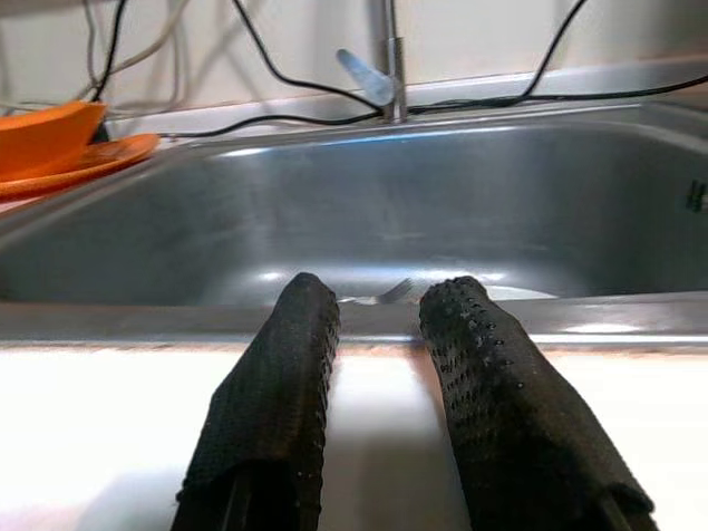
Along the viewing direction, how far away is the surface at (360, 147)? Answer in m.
It's about 0.490 metres away.

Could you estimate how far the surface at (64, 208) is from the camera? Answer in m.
The depth is 0.357 metres.

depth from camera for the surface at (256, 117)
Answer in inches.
I'd estimate 23.5 inches.

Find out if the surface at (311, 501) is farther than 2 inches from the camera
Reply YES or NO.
YES.

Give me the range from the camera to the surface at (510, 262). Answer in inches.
19.2 inches.

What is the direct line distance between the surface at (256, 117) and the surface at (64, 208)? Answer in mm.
Approximately 303 millimetres.

